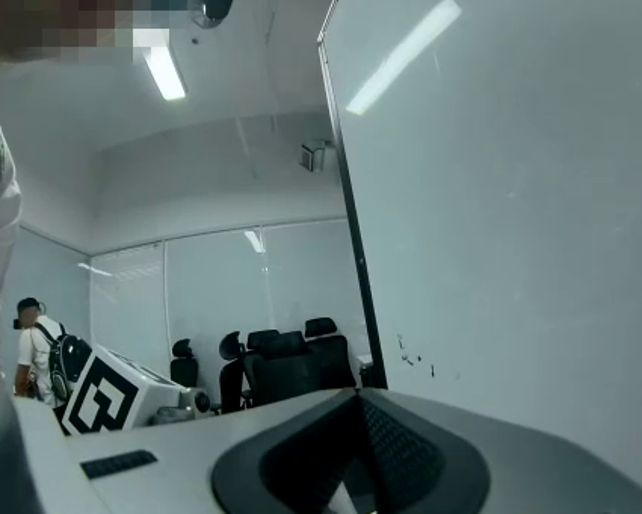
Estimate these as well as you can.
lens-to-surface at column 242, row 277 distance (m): 2.3
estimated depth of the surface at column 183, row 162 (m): 2.6
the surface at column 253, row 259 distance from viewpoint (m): 2.4
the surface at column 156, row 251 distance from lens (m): 2.3
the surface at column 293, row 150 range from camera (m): 2.7
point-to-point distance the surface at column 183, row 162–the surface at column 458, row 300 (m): 3.3
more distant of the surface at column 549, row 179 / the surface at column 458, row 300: surface at column 458, row 300
